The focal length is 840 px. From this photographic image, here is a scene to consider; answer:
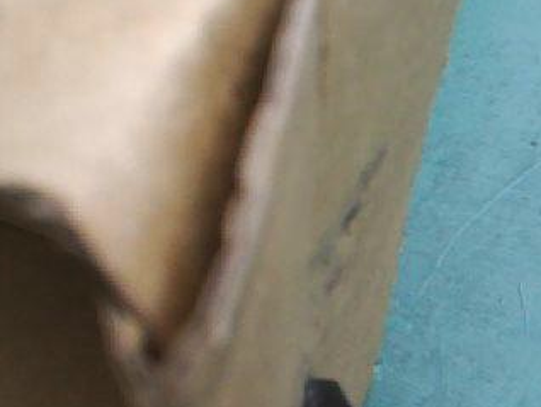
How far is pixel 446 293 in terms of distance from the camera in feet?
0.821

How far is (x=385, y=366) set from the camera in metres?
0.240

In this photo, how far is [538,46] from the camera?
0.962 feet

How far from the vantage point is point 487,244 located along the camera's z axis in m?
0.258

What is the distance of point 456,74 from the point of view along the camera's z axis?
29.0 centimetres

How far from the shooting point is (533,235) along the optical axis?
0.847ft

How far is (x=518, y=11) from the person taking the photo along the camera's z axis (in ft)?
0.989

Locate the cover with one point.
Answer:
(370,103)

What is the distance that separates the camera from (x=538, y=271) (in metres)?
0.252
